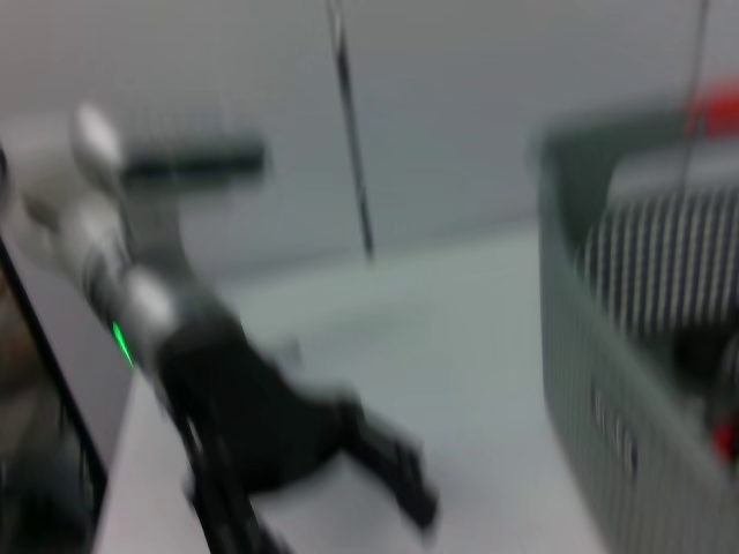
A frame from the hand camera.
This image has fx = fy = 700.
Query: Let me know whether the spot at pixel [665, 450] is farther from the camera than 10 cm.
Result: Yes
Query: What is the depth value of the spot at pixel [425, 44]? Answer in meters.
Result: 0.677
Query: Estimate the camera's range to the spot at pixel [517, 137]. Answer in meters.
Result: 0.738
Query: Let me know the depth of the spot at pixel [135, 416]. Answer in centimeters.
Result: 58.7
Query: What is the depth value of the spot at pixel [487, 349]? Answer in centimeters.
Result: 58.7
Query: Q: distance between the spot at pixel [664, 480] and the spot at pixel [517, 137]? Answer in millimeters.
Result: 481
